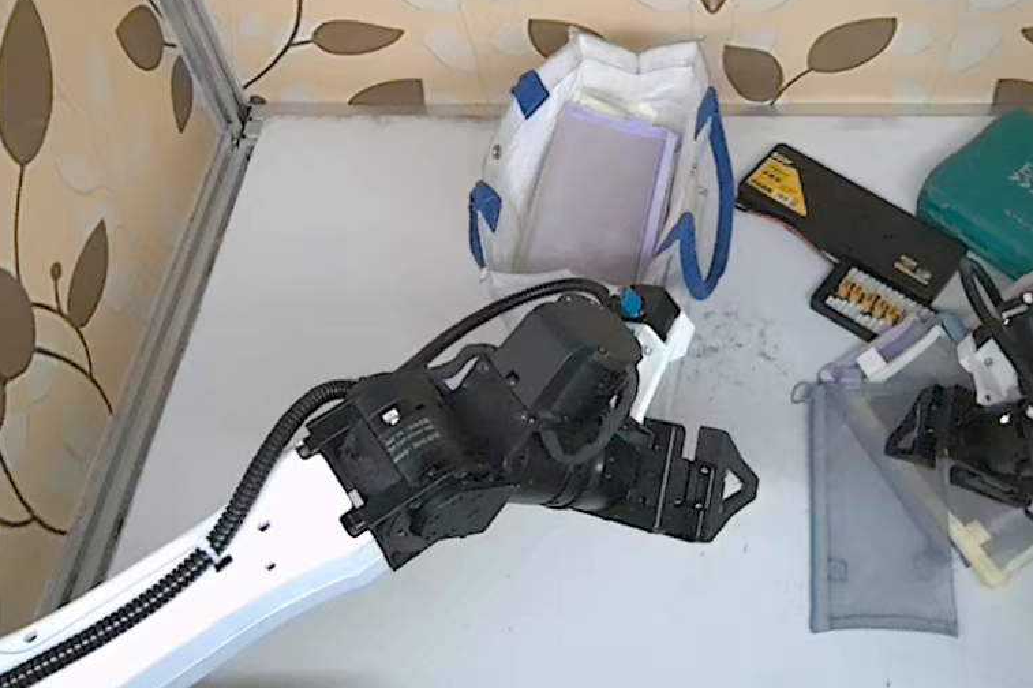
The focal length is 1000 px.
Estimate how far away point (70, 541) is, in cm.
94.5
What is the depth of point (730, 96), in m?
1.27
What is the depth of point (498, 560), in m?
1.20
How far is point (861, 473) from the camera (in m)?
0.93
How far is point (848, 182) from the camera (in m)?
1.14
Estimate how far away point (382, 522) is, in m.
0.46
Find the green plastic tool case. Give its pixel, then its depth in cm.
(1018, 190), 109.2 cm
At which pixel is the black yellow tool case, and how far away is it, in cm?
(887, 264), 106.2 cm
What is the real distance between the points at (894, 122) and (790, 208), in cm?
20.6
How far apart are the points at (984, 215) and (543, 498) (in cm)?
67.7
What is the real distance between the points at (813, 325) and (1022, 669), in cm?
36.2
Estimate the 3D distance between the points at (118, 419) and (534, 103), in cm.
53.9
